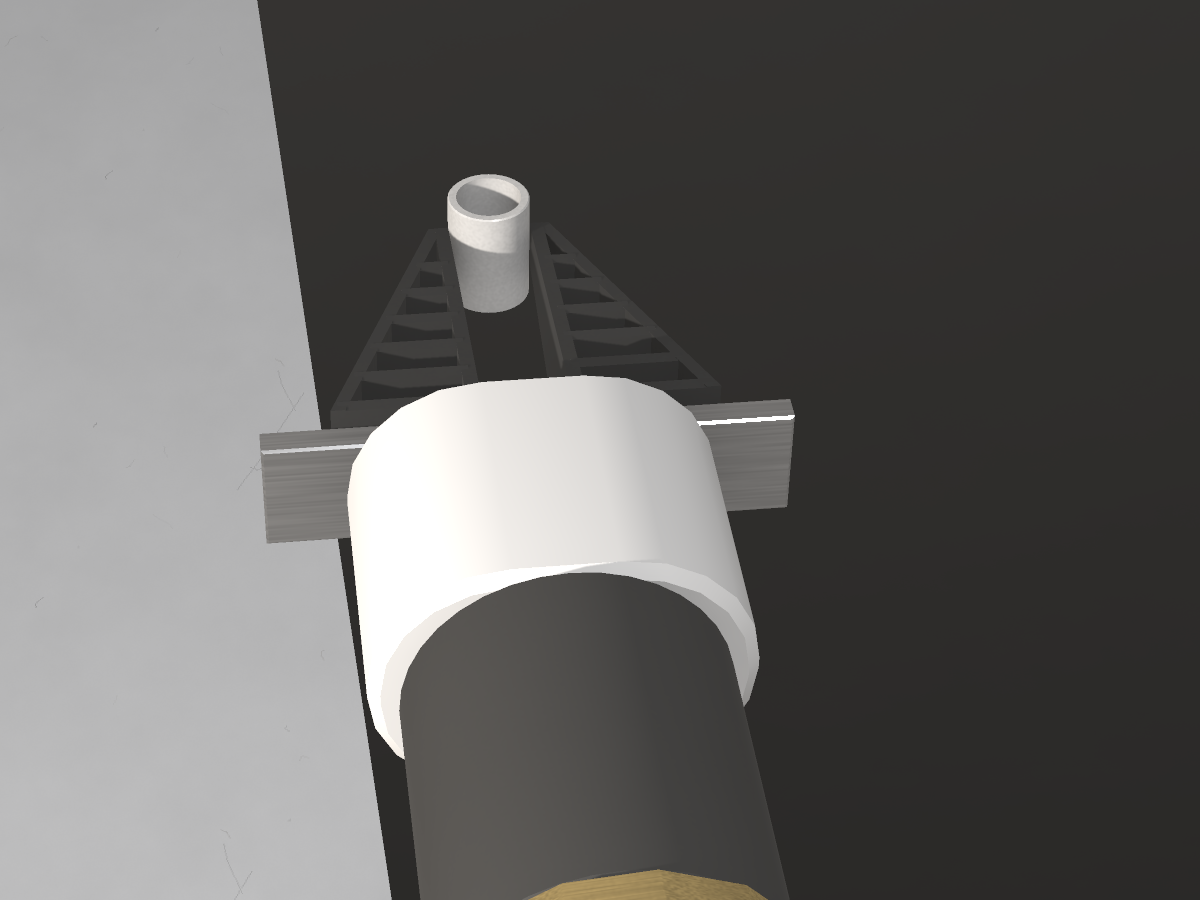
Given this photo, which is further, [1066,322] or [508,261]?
[1066,322]

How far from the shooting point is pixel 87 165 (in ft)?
5.550

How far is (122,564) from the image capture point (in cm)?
153.8

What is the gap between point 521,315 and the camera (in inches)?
39.15

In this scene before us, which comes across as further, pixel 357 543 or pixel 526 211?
pixel 526 211

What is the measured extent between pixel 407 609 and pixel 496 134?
424 millimetres

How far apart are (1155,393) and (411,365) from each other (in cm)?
49.3

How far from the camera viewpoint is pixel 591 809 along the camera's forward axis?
0.463m

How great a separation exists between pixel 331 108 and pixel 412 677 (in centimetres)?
42.8

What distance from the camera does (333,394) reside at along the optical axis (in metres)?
1.035

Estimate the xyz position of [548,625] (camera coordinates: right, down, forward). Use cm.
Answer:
(-0.9, 2.9, 49.6)

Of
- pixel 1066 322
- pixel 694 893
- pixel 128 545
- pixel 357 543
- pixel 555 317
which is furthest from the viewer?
pixel 128 545

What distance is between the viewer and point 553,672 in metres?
0.487

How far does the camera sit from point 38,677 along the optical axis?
1.499 m

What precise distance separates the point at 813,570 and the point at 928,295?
17.4cm

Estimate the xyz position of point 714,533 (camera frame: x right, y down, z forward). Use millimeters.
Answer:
(21, 15, 532)

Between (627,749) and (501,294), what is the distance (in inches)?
6.90

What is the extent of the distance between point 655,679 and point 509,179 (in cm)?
16.9

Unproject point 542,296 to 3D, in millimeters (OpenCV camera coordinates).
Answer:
(-12, -32, 609)

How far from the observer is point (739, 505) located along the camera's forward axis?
0.580 m

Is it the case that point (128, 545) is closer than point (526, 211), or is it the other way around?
point (526, 211)

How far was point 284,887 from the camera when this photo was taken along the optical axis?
1431 millimetres

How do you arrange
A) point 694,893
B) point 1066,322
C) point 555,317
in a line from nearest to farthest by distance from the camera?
point 694,893
point 555,317
point 1066,322
